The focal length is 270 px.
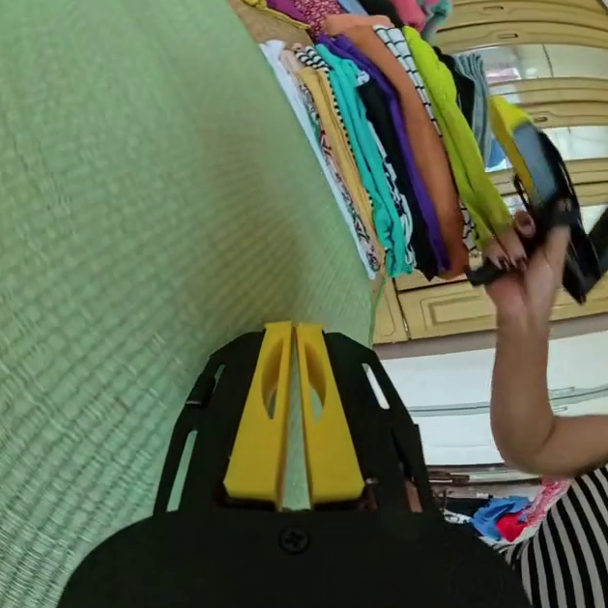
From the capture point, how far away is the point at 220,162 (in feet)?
0.402

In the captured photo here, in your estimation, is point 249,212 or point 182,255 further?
point 249,212

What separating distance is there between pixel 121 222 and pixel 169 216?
0.069ft

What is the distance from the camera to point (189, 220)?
100mm

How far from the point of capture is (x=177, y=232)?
94mm

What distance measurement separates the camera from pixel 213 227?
0.367ft

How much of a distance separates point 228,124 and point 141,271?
107 mm

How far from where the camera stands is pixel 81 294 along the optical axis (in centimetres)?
5.9

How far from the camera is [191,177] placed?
104mm

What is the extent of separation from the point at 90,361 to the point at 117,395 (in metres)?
0.013

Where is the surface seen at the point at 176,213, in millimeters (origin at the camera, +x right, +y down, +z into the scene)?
(-48, -36, 95)

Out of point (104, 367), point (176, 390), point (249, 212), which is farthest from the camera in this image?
point (249, 212)

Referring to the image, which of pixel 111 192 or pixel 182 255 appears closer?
pixel 111 192

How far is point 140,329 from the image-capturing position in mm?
74

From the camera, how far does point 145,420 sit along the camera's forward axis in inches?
2.69

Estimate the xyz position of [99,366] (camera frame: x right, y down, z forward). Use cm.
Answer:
(-5.6, 1.6, 6.0)

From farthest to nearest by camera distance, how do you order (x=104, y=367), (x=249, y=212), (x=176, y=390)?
(x=249, y=212), (x=176, y=390), (x=104, y=367)

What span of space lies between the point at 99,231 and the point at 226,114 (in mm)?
110

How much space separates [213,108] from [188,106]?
2.0 cm

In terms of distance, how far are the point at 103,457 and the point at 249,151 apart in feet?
0.537

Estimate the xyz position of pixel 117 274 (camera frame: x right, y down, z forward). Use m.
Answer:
(-0.056, -0.010, 0.070)

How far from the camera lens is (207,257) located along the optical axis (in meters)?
0.106
